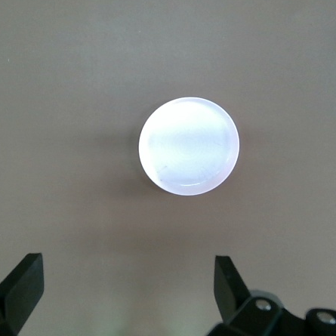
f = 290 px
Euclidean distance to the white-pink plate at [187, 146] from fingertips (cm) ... 40.5
